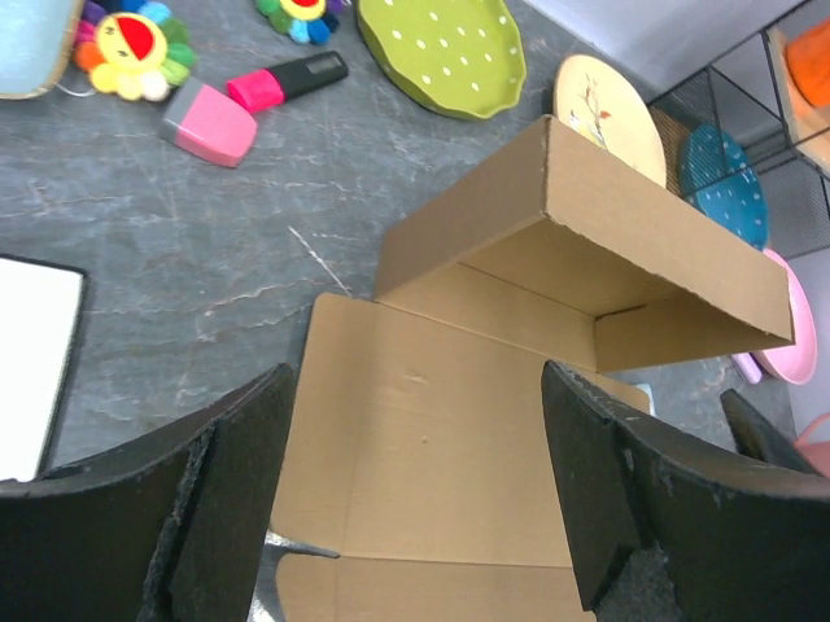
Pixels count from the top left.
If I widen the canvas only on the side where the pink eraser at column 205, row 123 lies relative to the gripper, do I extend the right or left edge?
left
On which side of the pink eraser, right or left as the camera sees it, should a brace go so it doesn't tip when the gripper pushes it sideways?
left
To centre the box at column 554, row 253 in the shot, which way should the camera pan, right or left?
right
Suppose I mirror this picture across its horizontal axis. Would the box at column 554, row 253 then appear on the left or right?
right
